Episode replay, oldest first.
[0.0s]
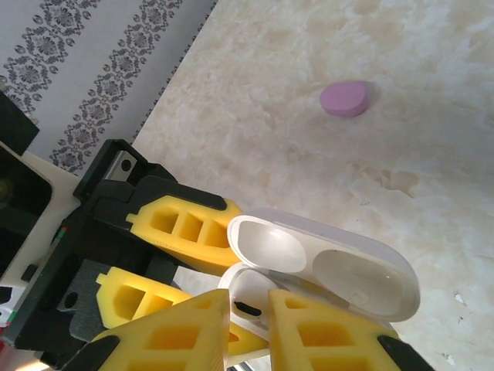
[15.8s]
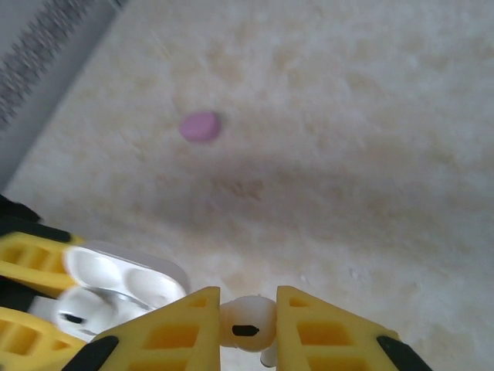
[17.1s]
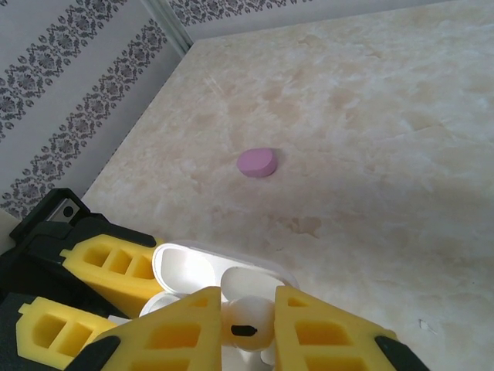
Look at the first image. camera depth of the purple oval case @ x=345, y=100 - 38.2 cm
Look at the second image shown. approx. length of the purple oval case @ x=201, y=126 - 6.2 cm
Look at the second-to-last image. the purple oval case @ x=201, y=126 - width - 4.4 cm
